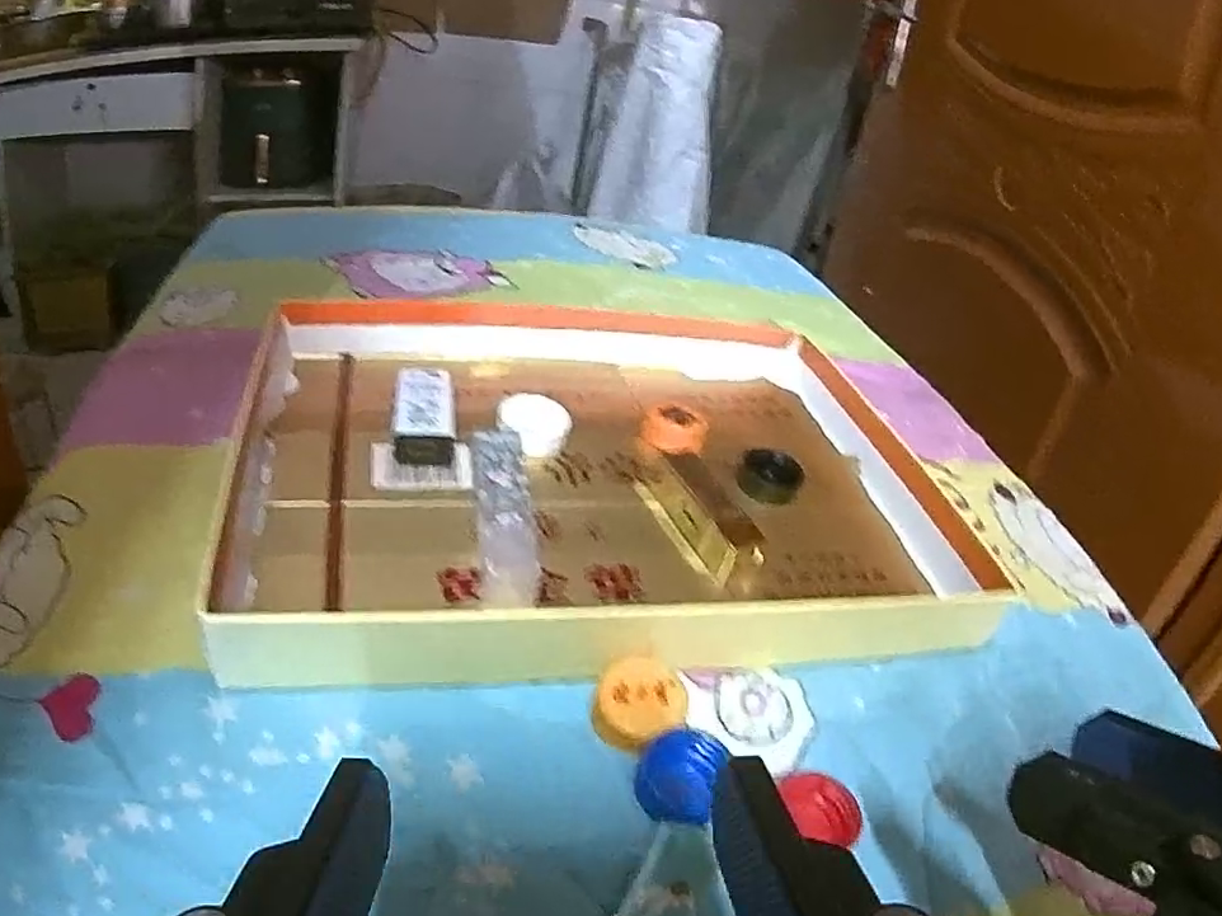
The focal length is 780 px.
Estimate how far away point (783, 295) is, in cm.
59.7
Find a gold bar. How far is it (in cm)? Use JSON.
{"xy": [713, 525], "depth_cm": 29.7}
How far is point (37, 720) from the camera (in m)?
0.20
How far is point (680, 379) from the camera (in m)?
0.43
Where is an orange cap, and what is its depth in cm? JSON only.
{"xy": [671, 426], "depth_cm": 34.9}
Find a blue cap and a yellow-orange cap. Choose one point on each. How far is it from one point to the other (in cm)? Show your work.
Blue cap: at (676, 774), depth: about 21.5 cm
Yellow-orange cap: at (640, 701), depth: about 23.4 cm
Difference across the image: about 2.0 cm
Depth difference = 23.4 - 21.5 = 1.9 cm
Straight-line distance = sqrt(difference across the image^2 + depth difference^2) = sqrt(2.0^2 + 1.9^2) = 2.8 cm
